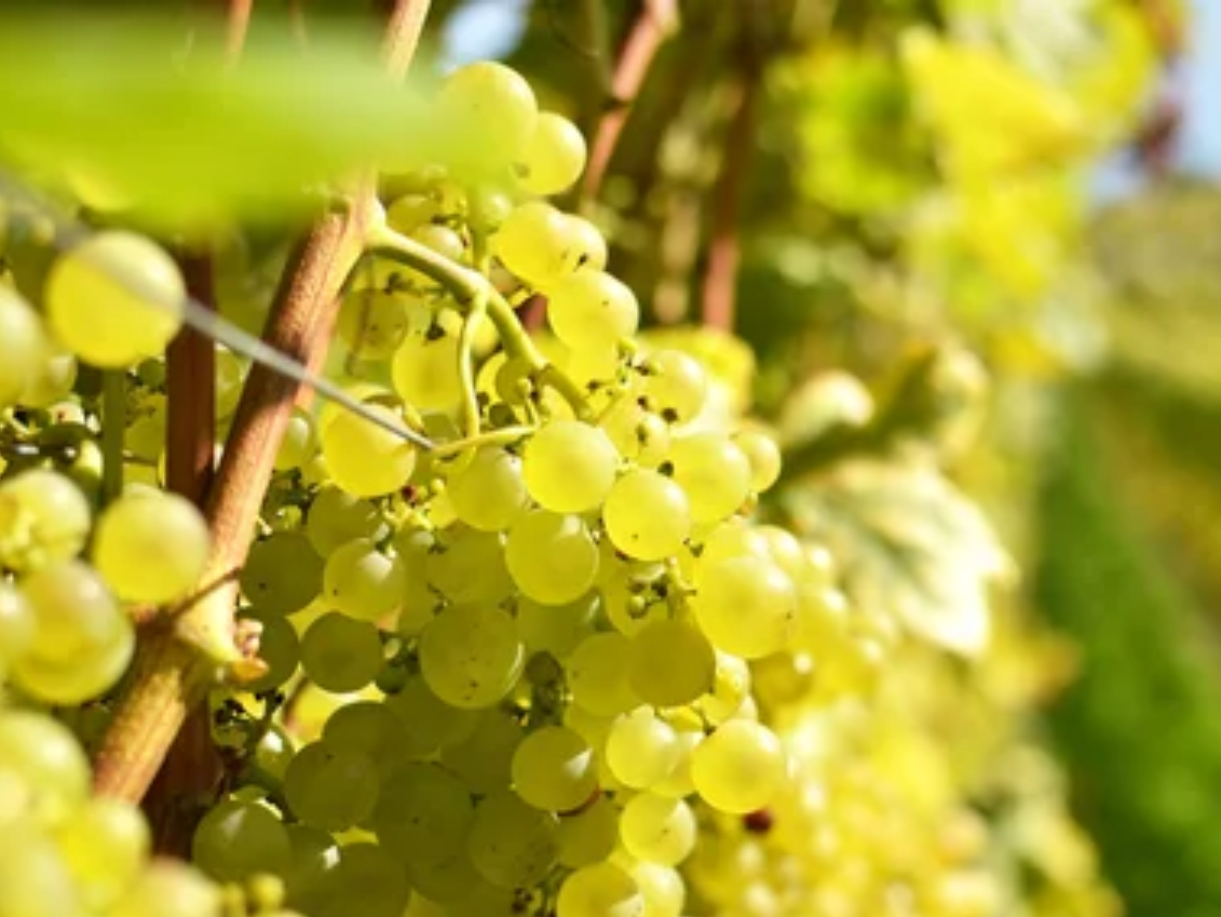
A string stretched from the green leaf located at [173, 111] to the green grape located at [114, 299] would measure 0.080 meters.
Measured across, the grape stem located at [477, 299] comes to 0.003 meters.
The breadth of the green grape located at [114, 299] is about 0.014 meters.
